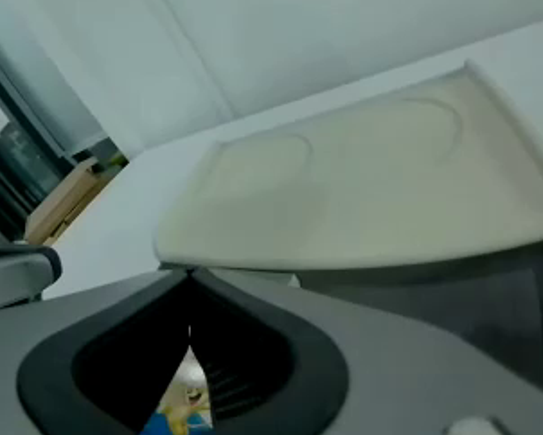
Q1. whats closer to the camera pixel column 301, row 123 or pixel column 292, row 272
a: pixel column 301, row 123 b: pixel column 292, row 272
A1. b: pixel column 292, row 272

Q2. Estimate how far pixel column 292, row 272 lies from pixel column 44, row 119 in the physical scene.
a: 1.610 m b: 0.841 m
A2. a: 1.610 m

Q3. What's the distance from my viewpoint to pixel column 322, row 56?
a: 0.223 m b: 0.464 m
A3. b: 0.464 m

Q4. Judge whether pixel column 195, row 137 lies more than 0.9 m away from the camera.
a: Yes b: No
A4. b: No

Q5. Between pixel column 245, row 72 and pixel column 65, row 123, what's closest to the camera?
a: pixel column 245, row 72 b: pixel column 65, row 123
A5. a: pixel column 245, row 72

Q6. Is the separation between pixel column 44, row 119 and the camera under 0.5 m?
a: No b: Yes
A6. a: No

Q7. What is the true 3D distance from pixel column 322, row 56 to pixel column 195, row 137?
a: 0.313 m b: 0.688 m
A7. a: 0.313 m

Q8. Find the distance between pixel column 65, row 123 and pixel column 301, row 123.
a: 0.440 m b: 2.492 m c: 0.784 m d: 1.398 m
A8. d: 1.398 m

